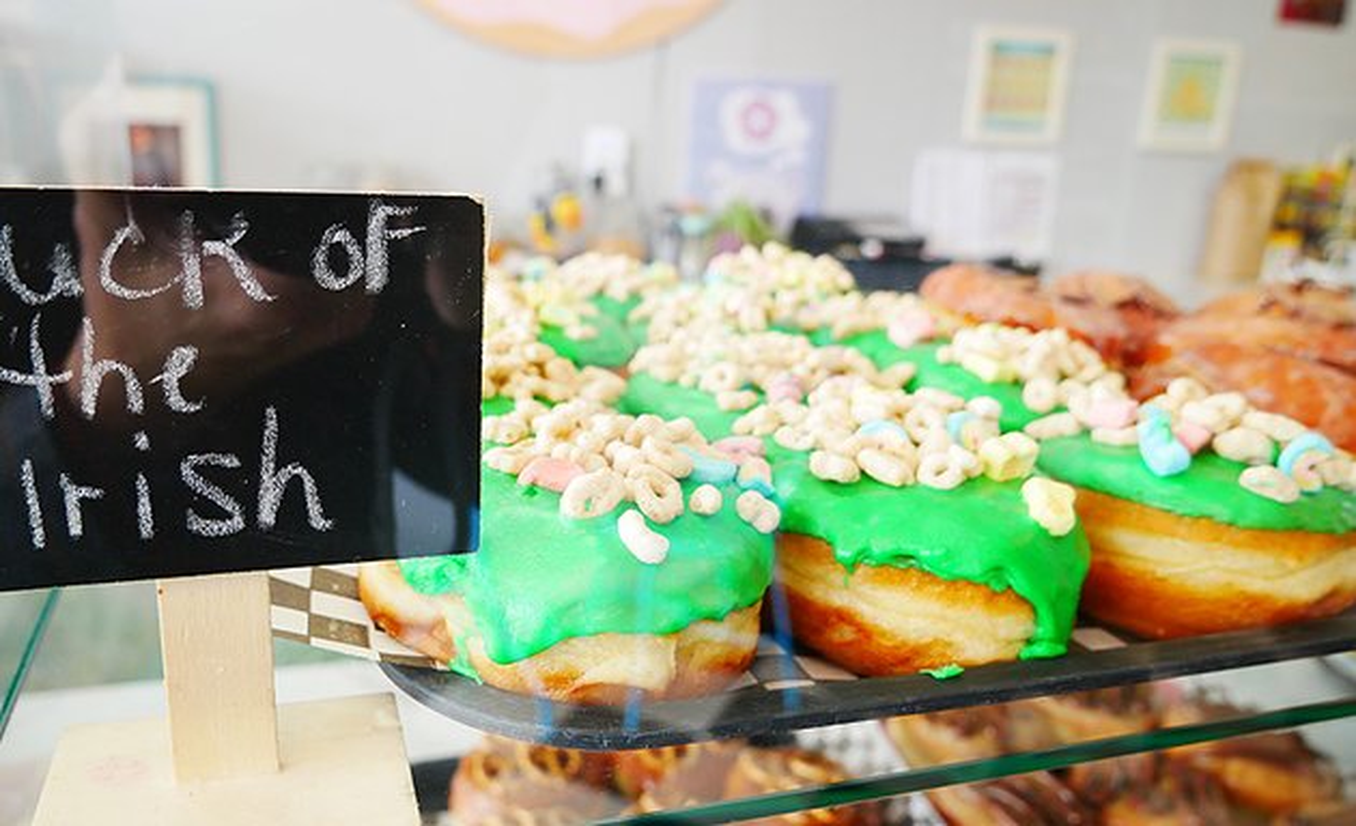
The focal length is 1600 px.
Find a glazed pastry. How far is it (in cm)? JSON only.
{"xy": [588, 551], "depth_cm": 35.5}
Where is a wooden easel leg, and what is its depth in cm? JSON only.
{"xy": [218, 676], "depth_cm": 34.1}
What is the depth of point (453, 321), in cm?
33.1
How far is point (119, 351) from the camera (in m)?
0.313
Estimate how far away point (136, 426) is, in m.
0.318
